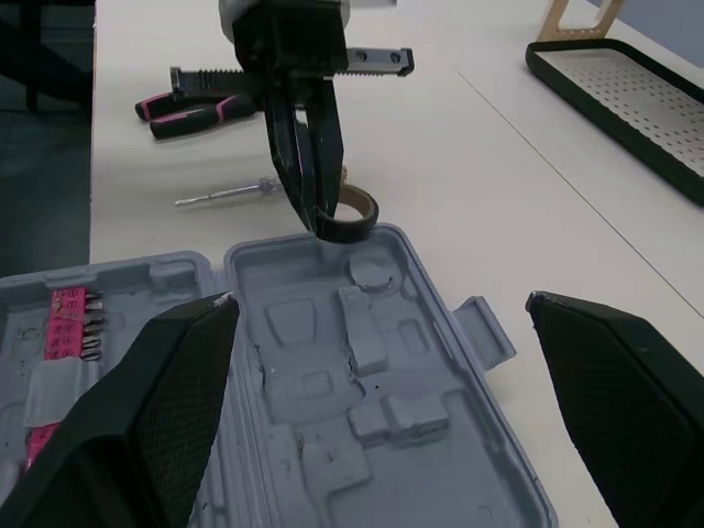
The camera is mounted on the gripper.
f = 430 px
depth of the slim screwdriver @ 230,195:
32.8 cm.
farther-by the surface at 160,198 vs the surface at 241,374:
10.7 cm.
lens-to-surface at 178,206 distance:
31.5 cm.
